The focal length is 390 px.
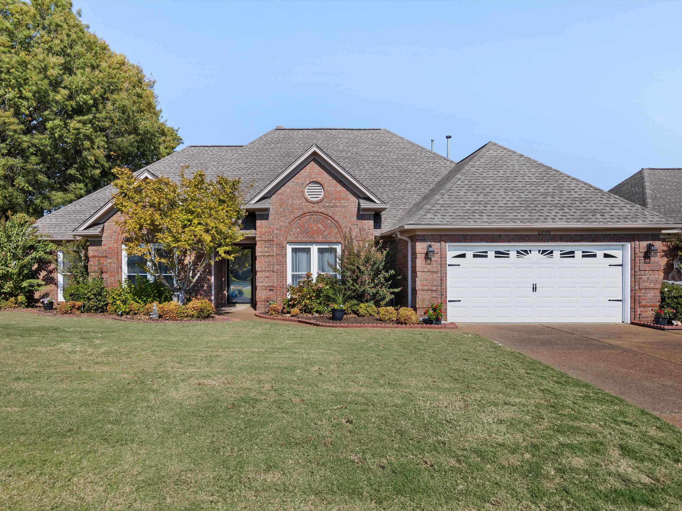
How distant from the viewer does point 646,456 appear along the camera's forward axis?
173 inches

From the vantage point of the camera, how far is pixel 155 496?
3373mm

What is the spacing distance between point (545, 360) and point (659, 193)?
17737 mm

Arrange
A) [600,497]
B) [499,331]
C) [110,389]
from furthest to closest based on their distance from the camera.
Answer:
[499,331], [110,389], [600,497]

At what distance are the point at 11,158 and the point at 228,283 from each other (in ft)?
50.1

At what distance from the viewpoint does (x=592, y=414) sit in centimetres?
548

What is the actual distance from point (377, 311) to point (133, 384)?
855 cm

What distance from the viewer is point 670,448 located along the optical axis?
180 inches

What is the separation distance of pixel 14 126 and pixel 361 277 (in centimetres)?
2177

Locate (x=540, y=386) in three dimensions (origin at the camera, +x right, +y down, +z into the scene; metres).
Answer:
(3.33, 2.19, 6.65)

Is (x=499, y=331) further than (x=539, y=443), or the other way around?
(x=499, y=331)

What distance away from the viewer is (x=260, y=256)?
15.0 meters

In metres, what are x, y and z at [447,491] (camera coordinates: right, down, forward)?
(0.97, 2.17, 3.62)

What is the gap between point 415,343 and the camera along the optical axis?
997 centimetres

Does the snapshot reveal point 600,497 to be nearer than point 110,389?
Yes

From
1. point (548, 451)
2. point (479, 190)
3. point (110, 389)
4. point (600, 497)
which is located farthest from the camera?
point (479, 190)

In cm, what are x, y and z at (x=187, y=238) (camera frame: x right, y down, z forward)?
(-507, -57, 1264)

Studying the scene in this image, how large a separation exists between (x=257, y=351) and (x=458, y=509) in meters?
6.11

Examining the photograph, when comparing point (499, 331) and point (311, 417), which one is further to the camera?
point (499, 331)

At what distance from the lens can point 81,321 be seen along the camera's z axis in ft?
40.5

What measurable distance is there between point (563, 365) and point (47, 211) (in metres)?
29.1

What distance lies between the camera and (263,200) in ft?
49.5

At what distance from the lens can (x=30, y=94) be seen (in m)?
20.9
